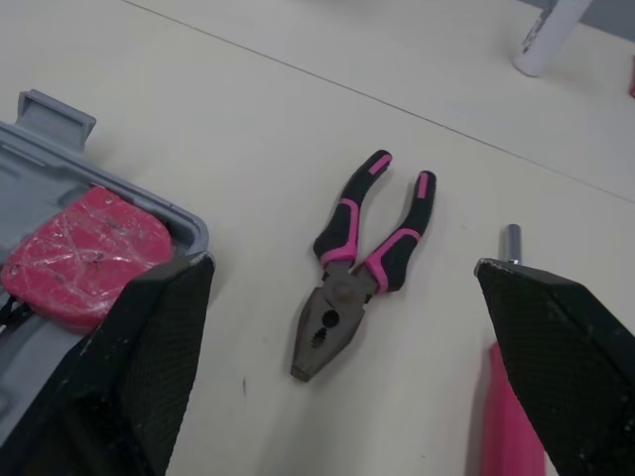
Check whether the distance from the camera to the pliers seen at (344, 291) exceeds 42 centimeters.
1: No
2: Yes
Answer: 1
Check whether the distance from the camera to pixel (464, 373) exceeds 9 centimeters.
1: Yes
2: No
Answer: 1
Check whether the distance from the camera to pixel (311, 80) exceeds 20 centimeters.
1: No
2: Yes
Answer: 2
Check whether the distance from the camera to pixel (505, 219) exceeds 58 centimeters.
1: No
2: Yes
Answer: 1
